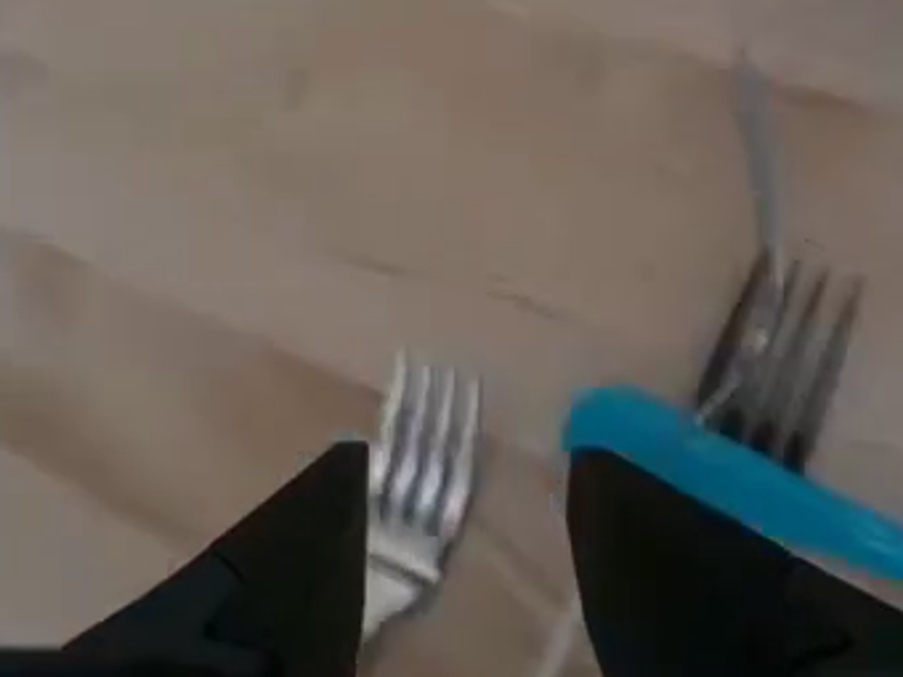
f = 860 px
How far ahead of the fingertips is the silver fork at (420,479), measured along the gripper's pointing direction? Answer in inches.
approx. 2.4 inches

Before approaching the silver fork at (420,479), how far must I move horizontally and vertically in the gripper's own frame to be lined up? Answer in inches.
0.3 inches to the left / 1.2 inches down

